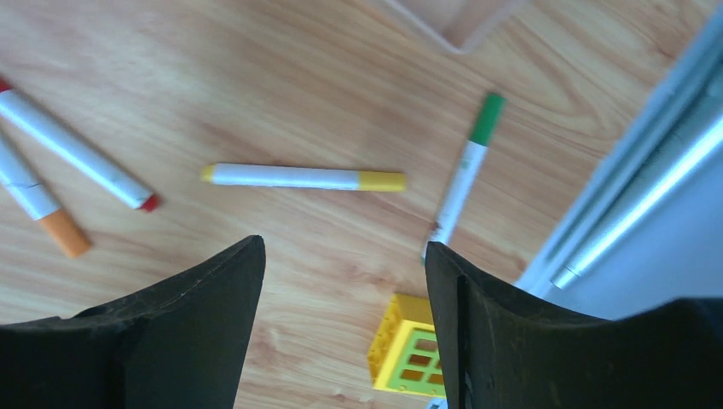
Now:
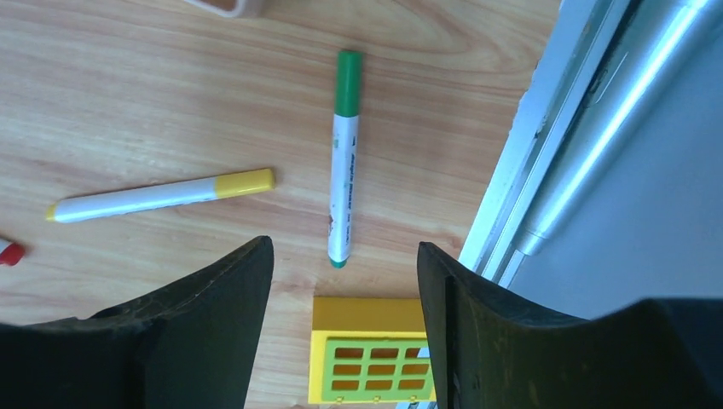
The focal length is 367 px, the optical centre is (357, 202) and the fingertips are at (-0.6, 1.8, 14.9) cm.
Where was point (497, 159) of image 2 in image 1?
[571, 203]
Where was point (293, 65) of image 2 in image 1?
[448, 94]
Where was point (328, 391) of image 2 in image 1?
[396, 379]
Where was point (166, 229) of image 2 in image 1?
[293, 208]
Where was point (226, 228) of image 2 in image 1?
[344, 217]
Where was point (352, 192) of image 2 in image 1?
[462, 206]
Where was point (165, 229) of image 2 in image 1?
[293, 208]
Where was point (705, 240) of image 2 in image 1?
out of view
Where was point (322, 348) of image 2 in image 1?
[405, 337]
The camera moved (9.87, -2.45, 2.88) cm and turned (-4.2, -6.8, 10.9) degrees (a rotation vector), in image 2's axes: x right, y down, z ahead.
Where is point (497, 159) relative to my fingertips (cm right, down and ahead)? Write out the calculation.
Same point in image 1: (571, 203)
Lens distortion: small
With the camera's turn undone = (571, 203) rotated by (4.2, 6.8, -10.9) degrees = (629, 127)
Parallax in x = 629 - 497 = 132 px
Pixels from centre = 629 - 357 = 272 px
Depth = (focal length * move right - pixels from centre * move ahead) / parallax = (367 * 9.87 - 272 * 2.88) / 132 = (3622.29 - 783.36) / 132 = 2838.93 / 132 = 21.5 cm
Right of the camera = (x - centre x) * depth / focal length = (497 - 357) * 21.5 / 367 = 8.2 cm
Down from the camera = (y - centre y) * depth / focal length = (159 - 202) * 21.5 / 367 = -2.5 cm
From the fingertips = (right, down, depth) - fingertips = (8.2, -2.5, 21.5) - (-0.6, 1.8, 14.9) = (8.8, -4.3, 6.6) cm
Between the fingers? no
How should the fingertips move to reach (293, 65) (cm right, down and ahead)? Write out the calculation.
Same point in image 1: (448, 94)
Lens distortion: small
With the camera's turn undone = (448, 94) rotated by (4.2, 6.8, -10.9) degrees = (472, 39)
Parallax in x = 472 - 293 = 179 px
Pixels from centre = 472 - 357 = 115 px
Depth = (focal length * move right - pixels from centre * move ahead) / parallax = (367 * 9.87 - 115 * 2.88) / 179 = (3622.29 - 331.2) / 179 = 3291.09 / 179 = 18.4 cm
Right of the camera = (x - centre x) * depth / focal length = (293 - 357) * 18.4 / 367 = -3.2 cm
Down from the camera = (y - centre y) * depth / focal length = (65 - 202) * 18.4 / 367 = -6.9 cm
From the fingertips = (right, down, depth) - fingertips = (-3.2, -6.9, 18.4) - (-0.6, 1.8, 14.9) = (-2.6, -8.7, 3.5) cm
Between the fingers? no
